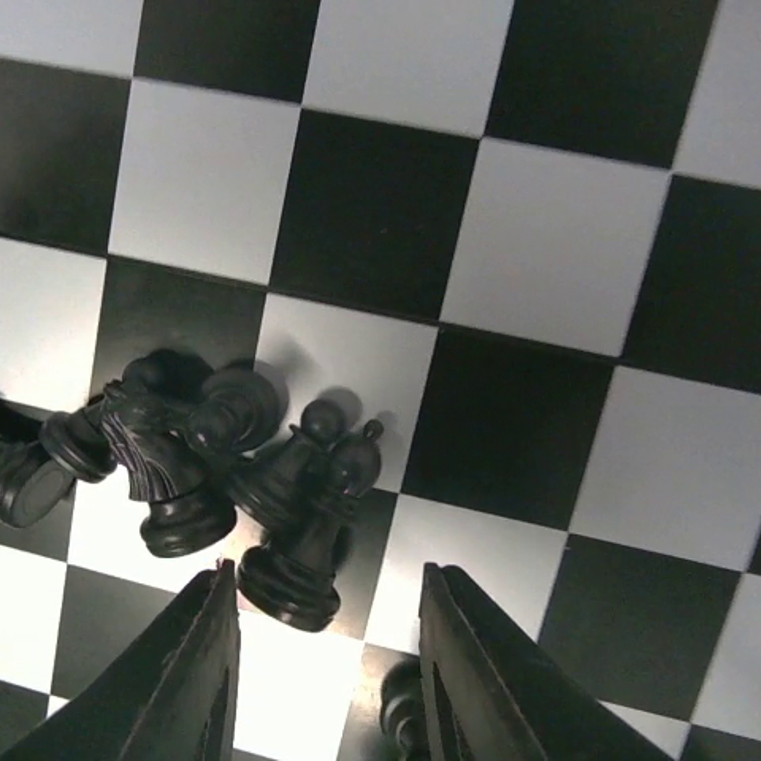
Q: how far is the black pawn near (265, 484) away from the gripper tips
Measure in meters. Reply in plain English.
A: Straight-line range from the fingertips to the black pawn near (265, 484): 0.02 m.
